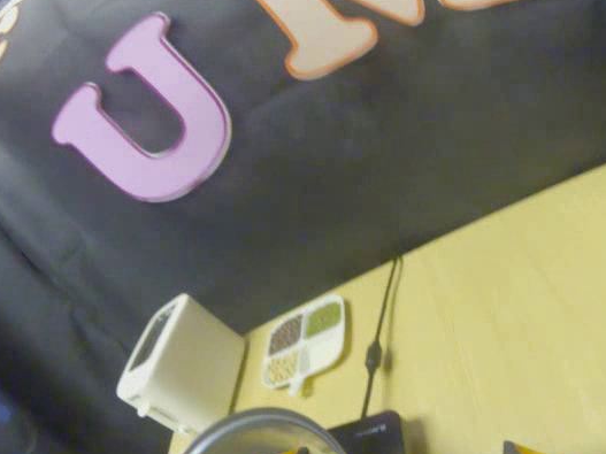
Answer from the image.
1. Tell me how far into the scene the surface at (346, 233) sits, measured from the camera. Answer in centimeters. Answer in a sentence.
From where the picture was taken, the surface at (346, 233) is about 56.8 cm away.
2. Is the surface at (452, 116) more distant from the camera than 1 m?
nope
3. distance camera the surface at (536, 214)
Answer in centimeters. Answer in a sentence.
The surface at (536, 214) sits 47.8 cm from the camera.
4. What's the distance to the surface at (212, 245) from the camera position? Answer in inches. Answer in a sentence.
Relative to the camera, the surface at (212, 245) sits at a depth of 24.0 in.
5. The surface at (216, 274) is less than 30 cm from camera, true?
nope
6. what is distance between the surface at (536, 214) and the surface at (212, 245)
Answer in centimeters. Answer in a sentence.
The segment joining the surface at (536, 214) and the surface at (212, 245) has a length of 51.8 cm.
